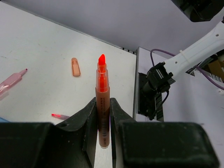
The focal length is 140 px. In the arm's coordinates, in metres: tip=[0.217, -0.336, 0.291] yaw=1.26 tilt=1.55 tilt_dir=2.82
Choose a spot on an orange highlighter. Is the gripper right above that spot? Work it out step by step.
Orange highlighter: at (102, 89)
Where the gripper would land: (72, 153)
Gap right in the picture ≈ -0.015 m, after correcting for the viewing angle (in raw pixels, the point is right of the landing spot)
Gap up in the picture ≈ -0.019 m, after correcting for the viewing angle (in raw pixels, the point is above the landing spot)
Picture right, in the arm's axes = (cos(yaw), sin(yaw)) = (cos(1.26), sin(1.26)) = (0.306, 0.952)
Picture up, in the arm's axes = (-sin(yaw), cos(yaw)) = (-0.952, 0.306)
Move = gap right * picture right + gap up * picture up = -0.015 * (0.306, 0.952) + (-0.019) * (-0.952, 0.306) = (0.013, -0.020) m
Target = tip + move = (0.217, -0.336) + (0.013, -0.020) = (0.230, -0.356) m
Distance to move = sqrt(0.013^2 + (-0.020)^2) = 0.024 m
Lined up (within 0.02 m)? 0.024 >= 0.02, so no
